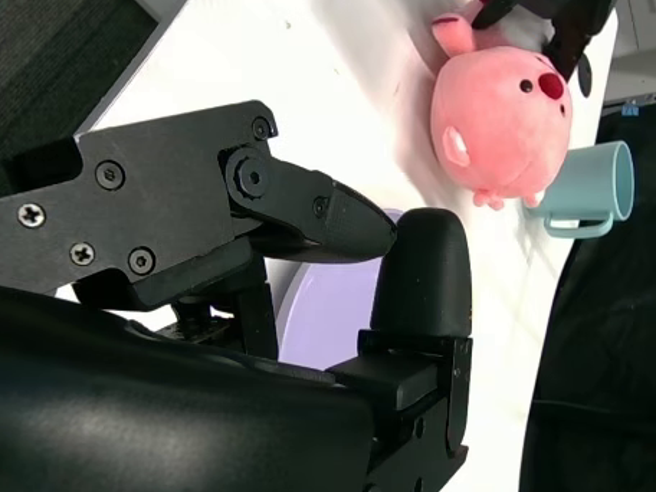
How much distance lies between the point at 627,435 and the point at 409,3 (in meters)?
0.816

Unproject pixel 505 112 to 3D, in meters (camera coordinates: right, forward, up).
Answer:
(0.127, 0.400, 0.095)

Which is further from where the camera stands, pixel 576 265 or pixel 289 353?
pixel 576 265

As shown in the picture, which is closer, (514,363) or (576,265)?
(514,363)

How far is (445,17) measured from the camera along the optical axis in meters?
0.438

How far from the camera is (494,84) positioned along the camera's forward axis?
1.312 feet

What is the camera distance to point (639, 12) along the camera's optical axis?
6.152 ft

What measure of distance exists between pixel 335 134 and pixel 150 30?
863 millimetres

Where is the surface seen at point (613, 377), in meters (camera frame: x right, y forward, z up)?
(0.523, 0.981, -0.241)

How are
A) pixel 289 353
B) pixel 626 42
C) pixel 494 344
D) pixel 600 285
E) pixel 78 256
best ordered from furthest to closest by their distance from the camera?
pixel 626 42 > pixel 600 285 > pixel 494 344 > pixel 289 353 > pixel 78 256

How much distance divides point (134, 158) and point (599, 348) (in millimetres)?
1087

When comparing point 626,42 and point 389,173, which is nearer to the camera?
point 389,173

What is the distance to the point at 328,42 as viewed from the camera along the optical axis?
0.387 meters

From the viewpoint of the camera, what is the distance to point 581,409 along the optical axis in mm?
968

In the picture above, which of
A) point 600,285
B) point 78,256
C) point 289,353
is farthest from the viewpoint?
point 600,285

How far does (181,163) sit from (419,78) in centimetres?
41.5

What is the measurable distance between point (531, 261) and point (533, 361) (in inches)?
4.67

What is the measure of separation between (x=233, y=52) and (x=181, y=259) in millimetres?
261

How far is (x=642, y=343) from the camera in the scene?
0.973m

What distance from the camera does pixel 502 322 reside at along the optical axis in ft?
1.906

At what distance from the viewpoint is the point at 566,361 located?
1.034 meters

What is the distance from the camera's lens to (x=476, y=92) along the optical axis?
1.328 feet

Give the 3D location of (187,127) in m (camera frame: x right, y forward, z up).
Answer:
(-0.021, 0.092, 0.018)
